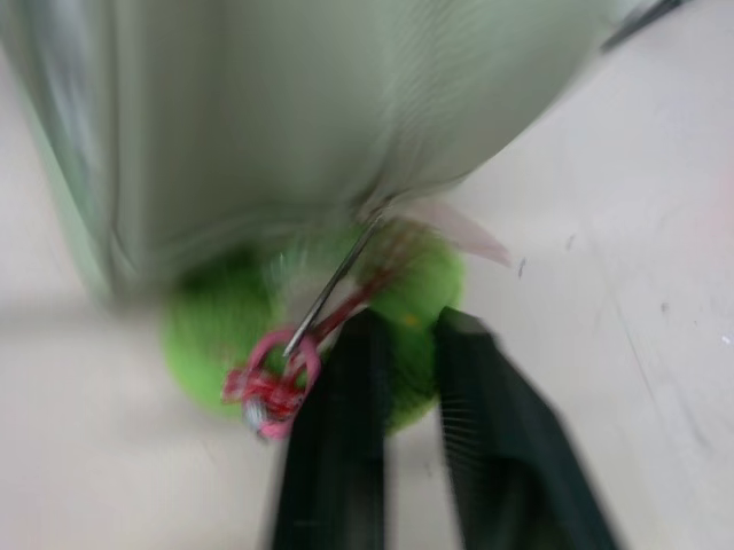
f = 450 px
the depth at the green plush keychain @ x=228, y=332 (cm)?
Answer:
The depth is 10.6 cm.
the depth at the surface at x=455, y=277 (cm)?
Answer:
The depth is 10.3 cm.
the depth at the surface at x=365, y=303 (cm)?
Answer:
The depth is 10.0 cm.
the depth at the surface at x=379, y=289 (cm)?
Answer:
The depth is 10.0 cm.
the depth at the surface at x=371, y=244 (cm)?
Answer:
The depth is 10.3 cm.
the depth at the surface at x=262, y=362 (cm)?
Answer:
The depth is 10.1 cm.
